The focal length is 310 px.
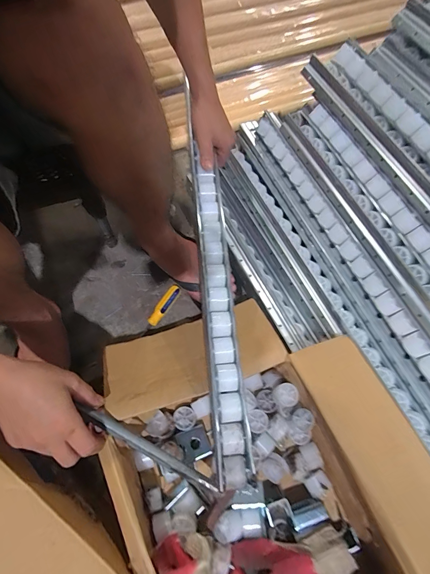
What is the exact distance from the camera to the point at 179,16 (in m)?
0.437

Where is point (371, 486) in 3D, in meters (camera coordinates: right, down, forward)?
(0.187, 0.238, 0.371)

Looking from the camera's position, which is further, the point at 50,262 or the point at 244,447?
the point at 50,262

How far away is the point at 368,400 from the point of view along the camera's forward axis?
443 mm

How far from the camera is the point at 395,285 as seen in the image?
47.9 centimetres

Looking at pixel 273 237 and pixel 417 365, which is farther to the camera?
pixel 273 237

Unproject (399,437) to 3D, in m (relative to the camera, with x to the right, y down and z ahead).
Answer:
(0.252, 0.206, 0.425)

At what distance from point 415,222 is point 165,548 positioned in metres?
0.565

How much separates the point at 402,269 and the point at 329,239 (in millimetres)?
136

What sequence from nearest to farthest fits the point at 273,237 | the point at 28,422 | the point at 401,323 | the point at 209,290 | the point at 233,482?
the point at 28,422 < the point at 233,482 < the point at 209,290 < the point at 401,323 < the point at 273,237

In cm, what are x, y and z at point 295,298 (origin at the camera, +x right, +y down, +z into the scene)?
(14.6, 2.1, 56.9)

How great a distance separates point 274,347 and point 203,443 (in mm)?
188

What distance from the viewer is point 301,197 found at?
602mm

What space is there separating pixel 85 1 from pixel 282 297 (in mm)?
477

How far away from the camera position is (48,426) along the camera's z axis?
0.327 meters

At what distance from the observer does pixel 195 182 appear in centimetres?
50.6

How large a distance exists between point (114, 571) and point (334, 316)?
44.7 cm

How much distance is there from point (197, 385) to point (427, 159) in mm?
462

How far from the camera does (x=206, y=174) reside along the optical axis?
50.2cm

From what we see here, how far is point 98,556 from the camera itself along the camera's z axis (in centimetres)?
33.6

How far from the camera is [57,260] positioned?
0.629 metres

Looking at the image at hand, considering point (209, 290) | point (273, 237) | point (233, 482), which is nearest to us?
point (233, 482)

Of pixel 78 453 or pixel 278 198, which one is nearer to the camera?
pixel 78 453
